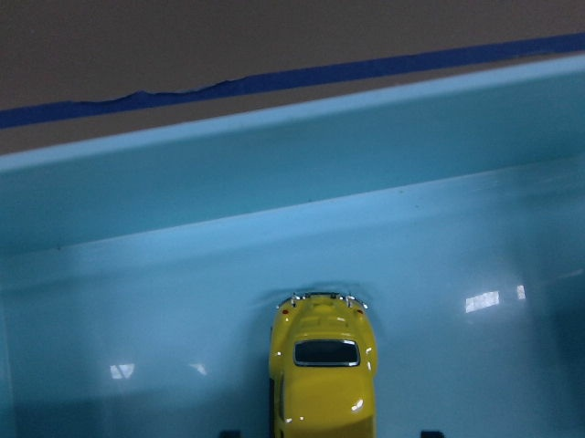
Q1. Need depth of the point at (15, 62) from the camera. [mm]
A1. Depth: 221 mm.

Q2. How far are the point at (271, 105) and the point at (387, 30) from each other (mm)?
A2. Roughly 75 mm in a straight line.

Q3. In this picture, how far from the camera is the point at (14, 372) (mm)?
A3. About 200 mm from the camera.

